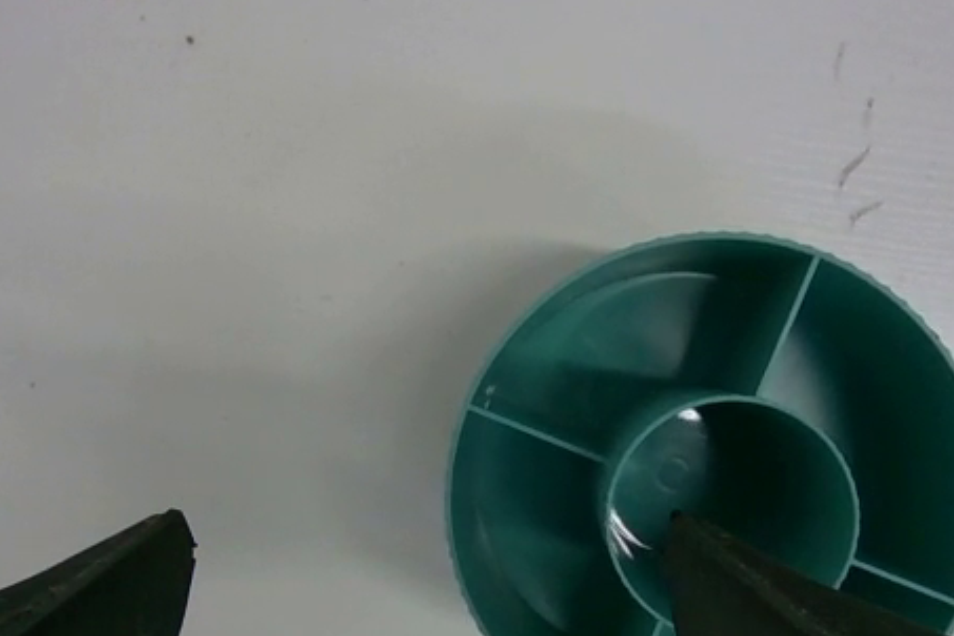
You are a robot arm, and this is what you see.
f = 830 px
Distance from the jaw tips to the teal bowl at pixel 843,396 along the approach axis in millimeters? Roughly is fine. 110
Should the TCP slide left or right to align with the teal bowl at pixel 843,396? right
